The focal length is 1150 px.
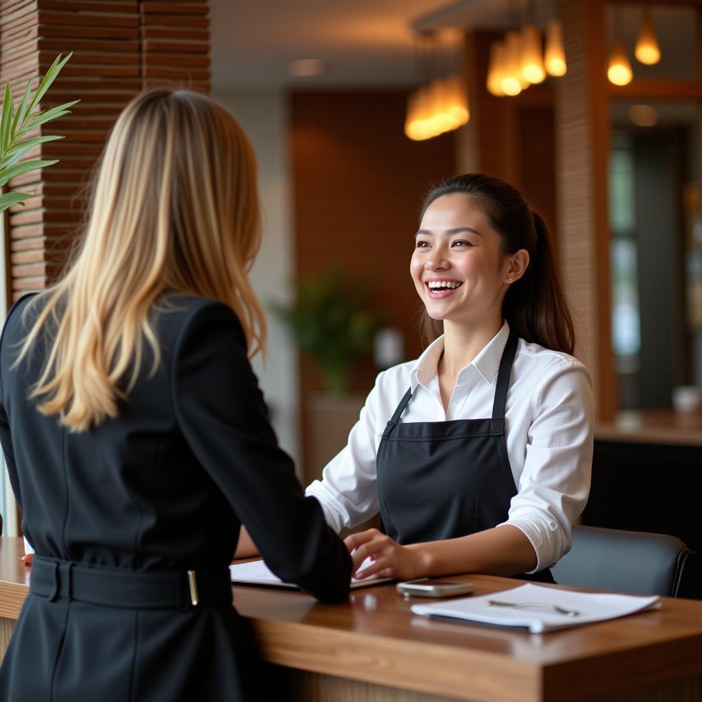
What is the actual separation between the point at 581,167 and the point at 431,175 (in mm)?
4782

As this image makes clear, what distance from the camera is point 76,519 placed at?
1.66 metres

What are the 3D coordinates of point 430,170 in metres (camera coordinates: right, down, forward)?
(0.79, -1.79, 11.35)

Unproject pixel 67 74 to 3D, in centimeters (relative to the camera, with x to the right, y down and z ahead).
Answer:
(-84, -82, 338)

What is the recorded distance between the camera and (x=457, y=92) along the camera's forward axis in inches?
291

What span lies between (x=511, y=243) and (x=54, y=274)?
4.79 feet

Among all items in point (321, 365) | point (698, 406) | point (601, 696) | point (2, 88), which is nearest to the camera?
point (601, 696)

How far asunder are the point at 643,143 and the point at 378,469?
36.9ft

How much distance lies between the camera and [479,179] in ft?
8.54

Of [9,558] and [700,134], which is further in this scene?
[700,134]

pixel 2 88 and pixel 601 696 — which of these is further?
pixel 2 88

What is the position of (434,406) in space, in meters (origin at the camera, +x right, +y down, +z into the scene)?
(0.18, 0.12, 2.53)

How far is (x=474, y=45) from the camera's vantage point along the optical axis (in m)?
8.54

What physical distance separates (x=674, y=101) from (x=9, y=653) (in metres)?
6.34

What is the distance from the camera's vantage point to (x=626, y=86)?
6.80 meters

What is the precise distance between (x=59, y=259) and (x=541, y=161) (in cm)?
845

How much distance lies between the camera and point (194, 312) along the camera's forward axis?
1.58 metres

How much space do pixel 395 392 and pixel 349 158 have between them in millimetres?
8749

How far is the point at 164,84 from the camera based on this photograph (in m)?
3.51

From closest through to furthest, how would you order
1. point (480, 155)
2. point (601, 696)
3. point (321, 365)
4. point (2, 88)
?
point (601, 696), point (2, 88), point (480, 155), point (321, 365)

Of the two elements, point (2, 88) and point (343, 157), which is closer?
point (2, 88)

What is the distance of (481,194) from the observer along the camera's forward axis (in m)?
2.58

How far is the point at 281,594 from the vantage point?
194cm
